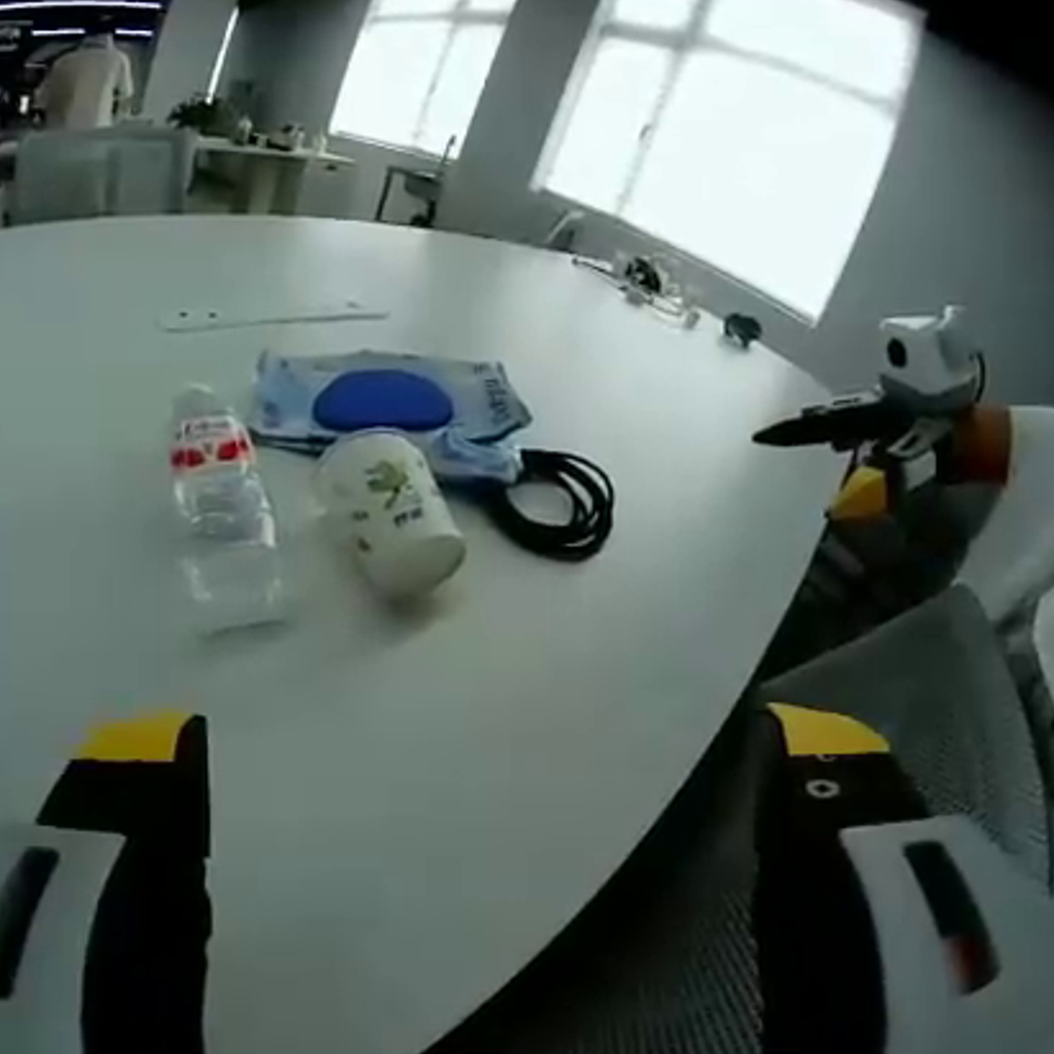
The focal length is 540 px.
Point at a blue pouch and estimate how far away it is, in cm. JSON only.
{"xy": [388, 403], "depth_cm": 42.2}
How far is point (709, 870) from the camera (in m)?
0.204
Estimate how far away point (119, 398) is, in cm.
35.7
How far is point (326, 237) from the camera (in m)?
0.960
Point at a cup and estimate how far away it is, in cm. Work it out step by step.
Location: (391, 509)
Opposite edges: (349, 438), (427, 594)
Apparent size = √((427 - 349)² + (594 - 438)²) = 174 px
True size ≈ 9.9 cm
Depth = focal length × true size / apparent size = 540 × 9.9 / 174 = 30.7 cm
